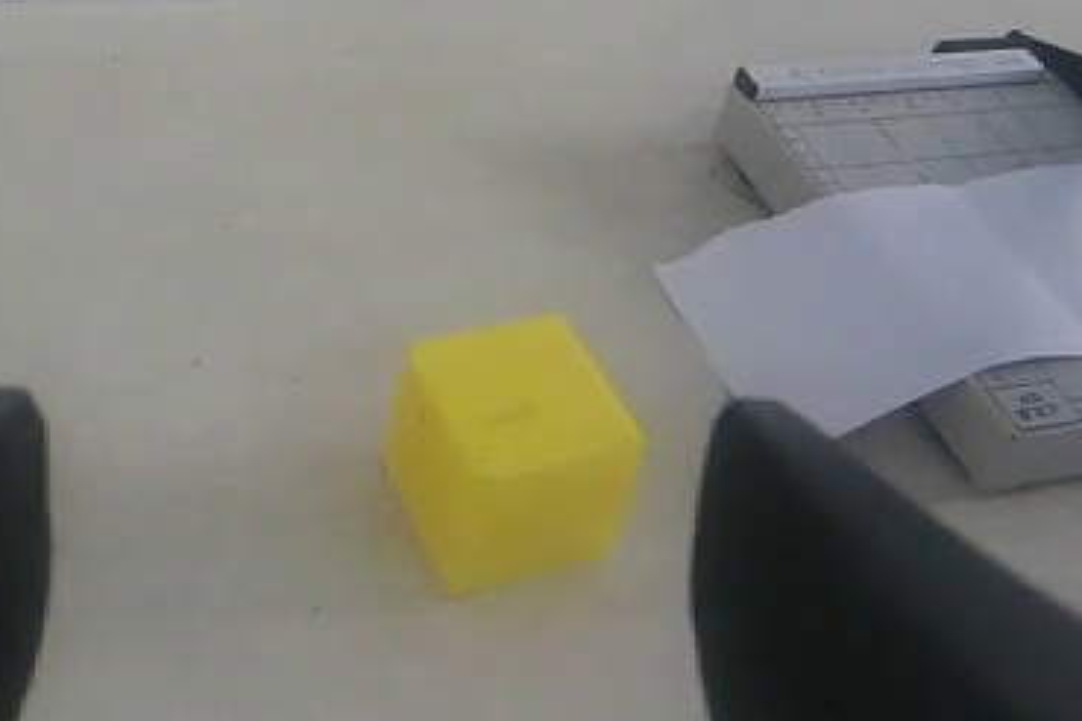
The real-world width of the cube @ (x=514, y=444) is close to 0.088m.
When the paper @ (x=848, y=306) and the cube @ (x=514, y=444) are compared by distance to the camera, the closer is the cube.
